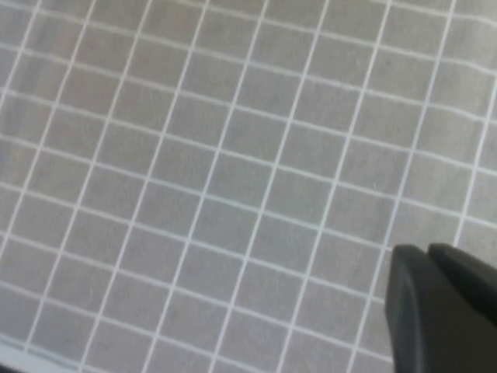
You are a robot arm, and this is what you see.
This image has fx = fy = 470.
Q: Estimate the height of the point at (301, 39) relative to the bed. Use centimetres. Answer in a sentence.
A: It's 0.0 centimeters up.
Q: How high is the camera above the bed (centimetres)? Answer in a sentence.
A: The camera is at 36.2 centimeters.
